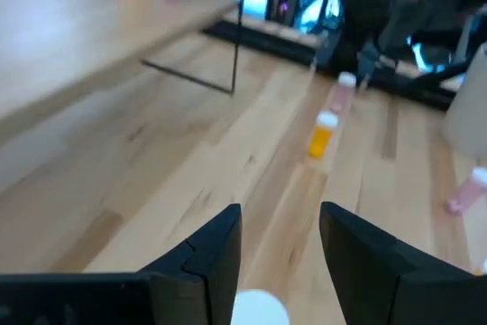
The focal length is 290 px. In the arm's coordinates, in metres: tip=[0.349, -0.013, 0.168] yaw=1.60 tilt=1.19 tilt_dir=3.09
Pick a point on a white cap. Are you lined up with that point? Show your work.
White cap: pixel (260, 308)
Spot straight below the gripper: below the image
Offset right in the image ≈ 0.013 m
Offset up in the image ≈ 0.011 m
Image right, in the arm's axes = (cos(yaw), sin(yaw)) = (cos(1.60), sin(1.60)) = (-0.029, 1.000)
Image up, in the arm's axes = (-sin(yaw), cos(yaw)) = (-1.000, -0.029)
Move = offset right × image right + offset up × image up = 0.013 × (-0.029, 1.000) + 0.011 × (-1.000, -0.029) = (-0.011, 0.013) m
Target = tip + move = (0.349, -0.013) + (-0.011, 0.013) = (0.338, 0.000) m
Length of the move = √((-0.011)² + 0.013²) = 0.017 m
Lined up (within 0.02 m)? 0.017 < 0.02, so yes
